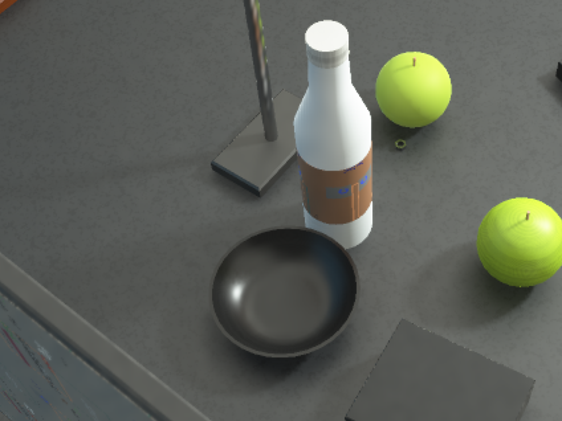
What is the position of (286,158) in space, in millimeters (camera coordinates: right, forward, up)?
(6, 885, 48)

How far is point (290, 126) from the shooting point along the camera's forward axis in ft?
2.97

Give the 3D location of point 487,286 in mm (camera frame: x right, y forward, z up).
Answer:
(175, 806, -65)

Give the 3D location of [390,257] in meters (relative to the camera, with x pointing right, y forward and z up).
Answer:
(0.095, 0.831, -0.041)

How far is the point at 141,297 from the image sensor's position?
0.83 metres

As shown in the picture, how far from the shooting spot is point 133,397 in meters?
0.27

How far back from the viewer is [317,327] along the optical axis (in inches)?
31.20

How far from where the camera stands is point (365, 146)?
741 millimetres

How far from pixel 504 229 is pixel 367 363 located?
0.507ft

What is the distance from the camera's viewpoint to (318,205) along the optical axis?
792 mm

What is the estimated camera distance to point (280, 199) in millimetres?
877

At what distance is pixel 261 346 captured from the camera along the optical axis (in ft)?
2.55

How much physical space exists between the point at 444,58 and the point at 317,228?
25.3 centimetres

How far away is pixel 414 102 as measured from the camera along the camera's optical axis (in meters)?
0.86
